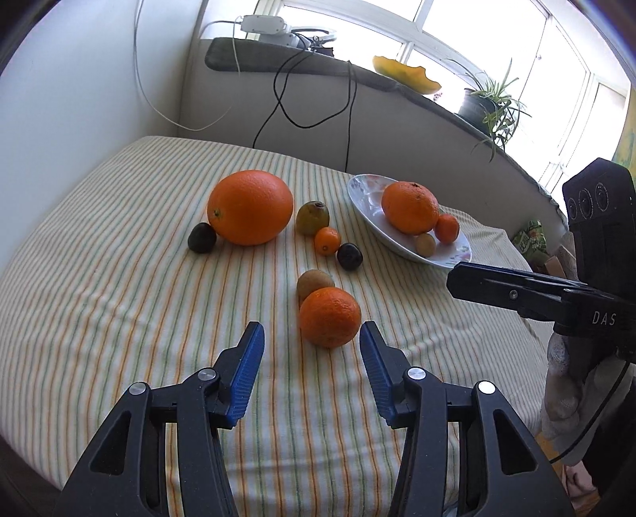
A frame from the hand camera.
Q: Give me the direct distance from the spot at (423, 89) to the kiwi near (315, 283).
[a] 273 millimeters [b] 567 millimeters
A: [b]
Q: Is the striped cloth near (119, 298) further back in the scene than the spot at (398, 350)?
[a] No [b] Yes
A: [b]
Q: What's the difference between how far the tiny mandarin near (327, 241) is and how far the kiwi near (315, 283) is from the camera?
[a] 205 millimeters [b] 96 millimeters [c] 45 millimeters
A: [c]
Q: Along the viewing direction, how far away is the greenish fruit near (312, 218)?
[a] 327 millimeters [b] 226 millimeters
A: [b]
